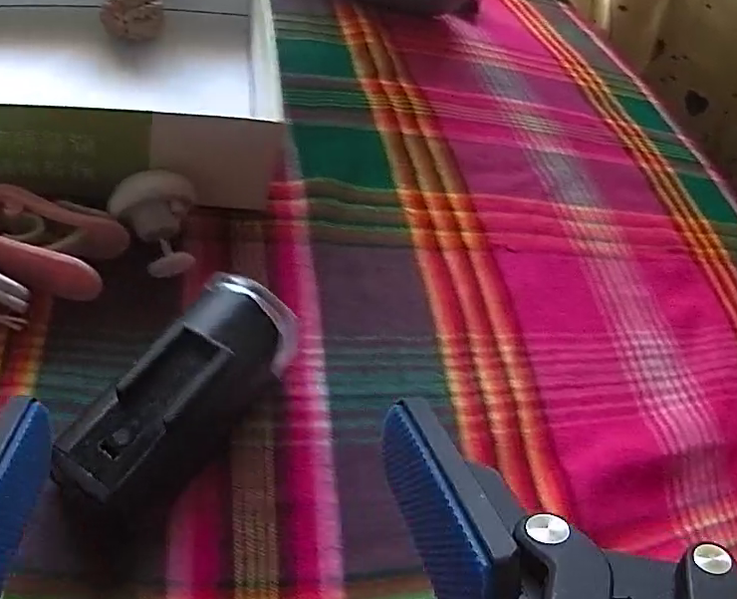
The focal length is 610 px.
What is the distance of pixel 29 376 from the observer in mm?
137

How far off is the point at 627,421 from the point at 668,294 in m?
0.07

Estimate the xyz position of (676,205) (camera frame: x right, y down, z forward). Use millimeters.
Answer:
(157, -42, 278)

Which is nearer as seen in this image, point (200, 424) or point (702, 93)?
point (200, 424)

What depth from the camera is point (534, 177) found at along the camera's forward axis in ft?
0.83

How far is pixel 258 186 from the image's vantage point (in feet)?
0.61

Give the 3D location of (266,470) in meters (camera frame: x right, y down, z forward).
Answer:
(-0.023, 0.041, 0.143)

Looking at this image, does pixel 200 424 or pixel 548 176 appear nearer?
pixel 200 424

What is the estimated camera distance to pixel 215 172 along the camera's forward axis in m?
0.18

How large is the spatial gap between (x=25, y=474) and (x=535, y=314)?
0.528 ft

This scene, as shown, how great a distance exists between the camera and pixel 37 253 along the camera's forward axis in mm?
141

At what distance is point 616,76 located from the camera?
1.202 feet

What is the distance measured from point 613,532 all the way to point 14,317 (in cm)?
17.5

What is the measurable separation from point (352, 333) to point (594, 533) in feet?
0.30

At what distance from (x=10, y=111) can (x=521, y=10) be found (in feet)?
1.20

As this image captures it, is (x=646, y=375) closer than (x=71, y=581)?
No

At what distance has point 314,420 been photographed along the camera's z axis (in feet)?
0.51

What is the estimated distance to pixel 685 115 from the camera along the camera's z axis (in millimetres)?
773

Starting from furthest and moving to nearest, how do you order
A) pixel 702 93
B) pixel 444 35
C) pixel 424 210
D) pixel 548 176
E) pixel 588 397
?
pixel 702 93 → pixel 444 35 → pixel 548 176 → pixel 424 210 → pixel 588 397

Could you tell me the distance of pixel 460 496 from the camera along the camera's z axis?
0.294 feet

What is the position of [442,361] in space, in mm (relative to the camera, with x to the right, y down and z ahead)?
(22, 18, 179)

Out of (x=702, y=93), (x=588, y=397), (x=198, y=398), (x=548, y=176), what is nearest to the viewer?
(x=198, y=398)

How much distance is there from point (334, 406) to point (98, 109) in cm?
10.4
